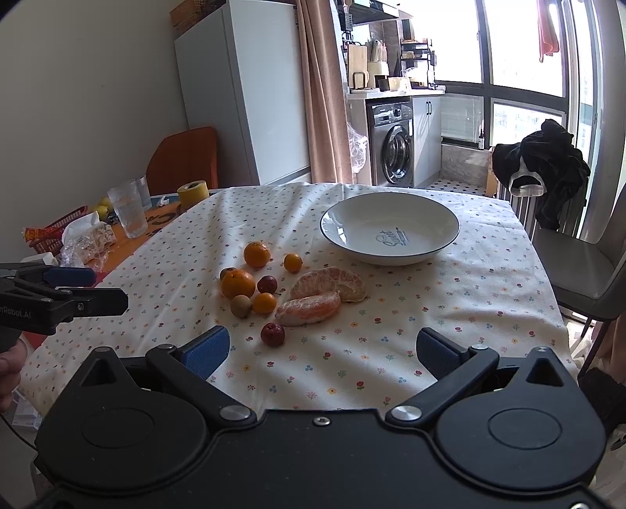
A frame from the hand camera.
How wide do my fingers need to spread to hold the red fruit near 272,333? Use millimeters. 25 millimeters wide.
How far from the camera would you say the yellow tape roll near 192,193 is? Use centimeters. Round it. 67 centimeters from the camera.
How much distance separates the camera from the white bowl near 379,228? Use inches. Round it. I'd say 18 inches.
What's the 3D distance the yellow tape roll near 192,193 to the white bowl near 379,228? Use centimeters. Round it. The distance is about 48 centimeters.
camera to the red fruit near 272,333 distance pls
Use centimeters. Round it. The red fruit near 272,333 sits about 29 centimeters away.
